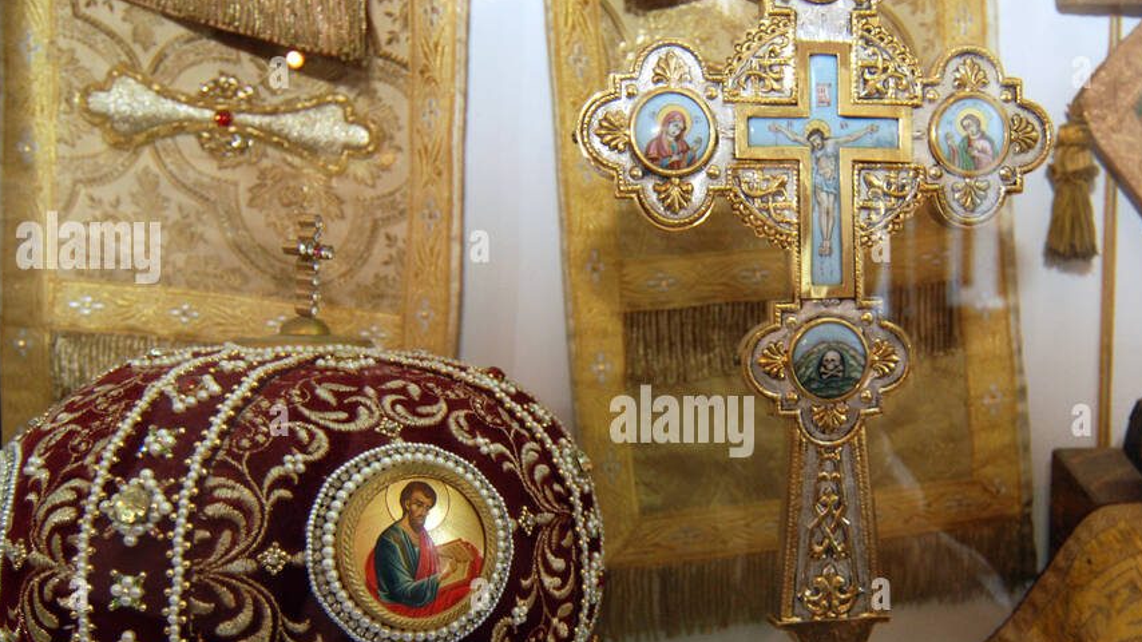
[request] What's the range from the camera to the gold tassel at pixel (1071,193)? Answer in inches. Digits only.
[reply] 23.9
[request] 10 inches — is the surface at (833,207) closer than that to the camera? Yes or no?
[reply] No.
[request] Next, the distance between the gold tassel at pixel (1071,193) and the surface at (425,582). Answer in inches. Digits only.
[reply] 14.9
